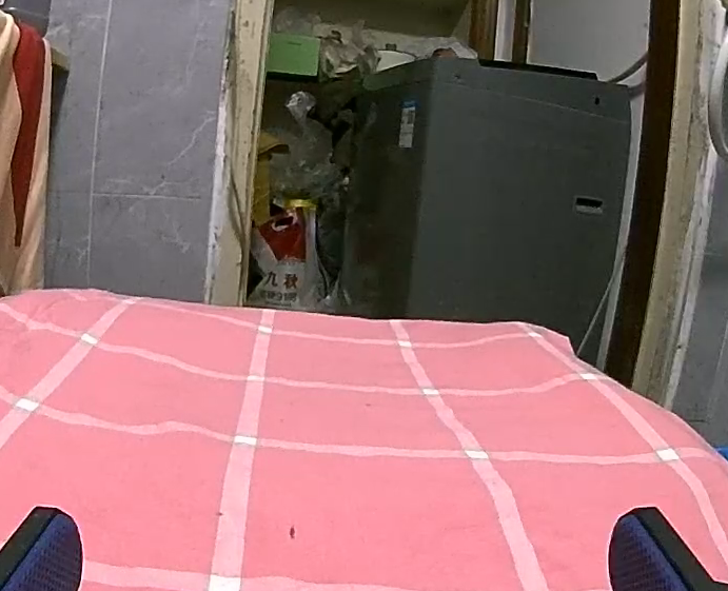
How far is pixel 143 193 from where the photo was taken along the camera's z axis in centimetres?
78.2

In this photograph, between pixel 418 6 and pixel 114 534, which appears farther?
pixel 418 6

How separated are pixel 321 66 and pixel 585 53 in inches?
31.16

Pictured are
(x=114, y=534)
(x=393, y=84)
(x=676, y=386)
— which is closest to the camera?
(x=114, y=534)

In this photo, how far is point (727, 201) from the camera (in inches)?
37.62

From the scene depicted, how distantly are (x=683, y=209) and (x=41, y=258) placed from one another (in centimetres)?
93.8

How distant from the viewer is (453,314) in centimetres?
129.9

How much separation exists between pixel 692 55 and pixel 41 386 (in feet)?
3.42

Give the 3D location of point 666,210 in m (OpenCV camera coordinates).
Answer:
(0.506, -0.147, 0.994)

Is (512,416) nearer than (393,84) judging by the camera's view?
Yes

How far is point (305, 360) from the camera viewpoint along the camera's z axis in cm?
42.6

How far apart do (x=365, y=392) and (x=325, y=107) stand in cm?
149.4

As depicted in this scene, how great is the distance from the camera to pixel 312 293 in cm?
179.7

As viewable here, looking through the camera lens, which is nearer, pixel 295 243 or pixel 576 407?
pixel 576 407

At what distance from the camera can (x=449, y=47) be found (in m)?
2.07

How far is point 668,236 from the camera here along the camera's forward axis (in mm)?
993

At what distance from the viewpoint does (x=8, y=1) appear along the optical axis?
54.5 cm

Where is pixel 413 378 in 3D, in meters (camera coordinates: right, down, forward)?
(0.032, 0.054, 0.418)

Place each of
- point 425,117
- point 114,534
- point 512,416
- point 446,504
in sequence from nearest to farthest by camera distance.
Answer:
point 114,534 → point 446,504 → point 512,416 → point 425,117

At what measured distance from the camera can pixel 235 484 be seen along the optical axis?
0.776 feet

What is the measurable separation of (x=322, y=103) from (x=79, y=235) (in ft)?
3.66

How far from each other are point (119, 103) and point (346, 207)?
0.99m

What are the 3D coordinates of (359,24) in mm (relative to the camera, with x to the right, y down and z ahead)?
(-8, -905, 2031)
